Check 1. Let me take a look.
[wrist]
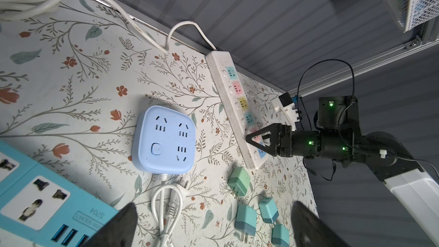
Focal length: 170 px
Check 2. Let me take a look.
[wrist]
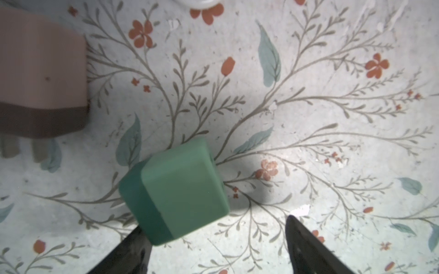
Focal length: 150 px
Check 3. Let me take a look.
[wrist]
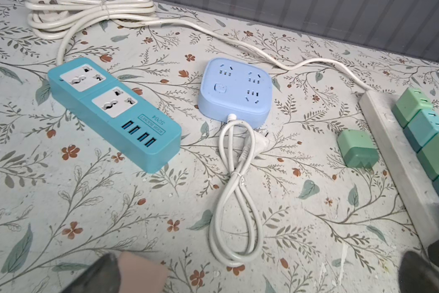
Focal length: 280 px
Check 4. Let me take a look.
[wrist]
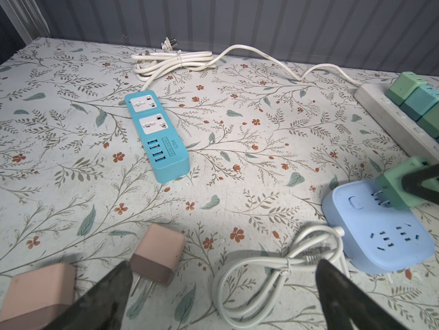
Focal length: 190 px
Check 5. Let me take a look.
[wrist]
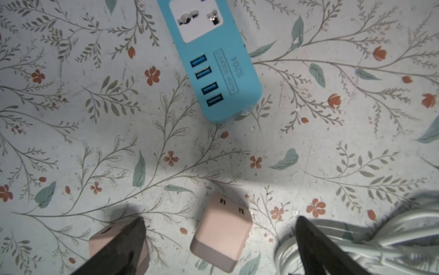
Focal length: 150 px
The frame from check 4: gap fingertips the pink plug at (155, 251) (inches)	4.4
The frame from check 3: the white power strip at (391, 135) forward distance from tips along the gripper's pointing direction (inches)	11.1
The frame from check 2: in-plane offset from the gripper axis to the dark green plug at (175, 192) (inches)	0.8 left and 1.3 up
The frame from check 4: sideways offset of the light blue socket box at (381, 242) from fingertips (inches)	7.0 right
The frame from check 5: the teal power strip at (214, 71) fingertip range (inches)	4.0
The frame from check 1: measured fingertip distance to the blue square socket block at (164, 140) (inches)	7.3
